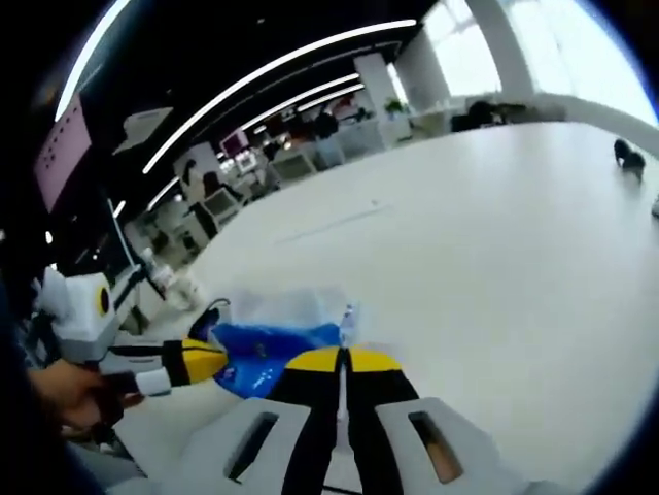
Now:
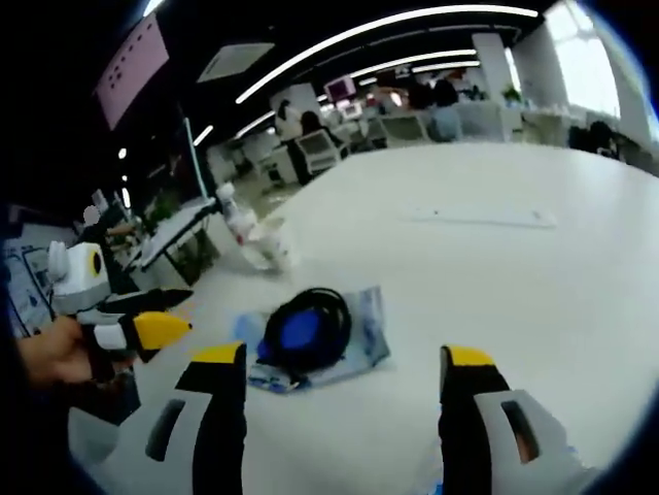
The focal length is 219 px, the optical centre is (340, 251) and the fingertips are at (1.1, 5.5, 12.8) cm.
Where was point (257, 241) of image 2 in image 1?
[174, 285]
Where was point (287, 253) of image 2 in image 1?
[197, 289]
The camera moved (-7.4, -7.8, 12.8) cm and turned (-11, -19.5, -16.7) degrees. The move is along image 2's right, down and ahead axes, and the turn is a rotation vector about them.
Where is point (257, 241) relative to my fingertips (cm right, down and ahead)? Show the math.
Match in image 1: (174, 285)
Lens distortion: too large to triangulate
Depth ≈ 33.9 cm
Right of the camera ≈ -13.4 cm
Down from the camera ≈ -1.6 cm
Offset = (right, down, depth) - fingertips = (-13.4, -1.6, 33.9) - (1.1, 5.5, 12.8) = (-14.5, -7.1, 21.1) cm
Is that point where the fingertips would close? no
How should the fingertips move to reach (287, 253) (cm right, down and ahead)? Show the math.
Match in image 1: (197, 289)
Lens distortion: large, but it has little effect on this depth
Corrected for the turn = (197, 289) rotated by (11, 19.5, 16.7) degrees = (288, 218)
Shift in y = 218 - 253 = -35 px
Pixels from centre = 218 - 251 = -33 px
Depth = (focal length · move down - pixels from centre · move ahead) / shift = (219 · (-7.8) - (-33) · 12.8) / (-35) = (-1708.2 - (-422.4)) / (-35) = -1285.8 / (-35) = 36.7 cm
Right of the camera ≈ -9.0 cm
Down from the camera ≈ 0.2 cm
Offset = (right, down, depth) - fingertips = (-9.0, 0.2, 36.7) - (1.1, 5.5, 12.8) = (-10.1, -5.3, 23.9) cm
Is that point where the fingertips would close? no
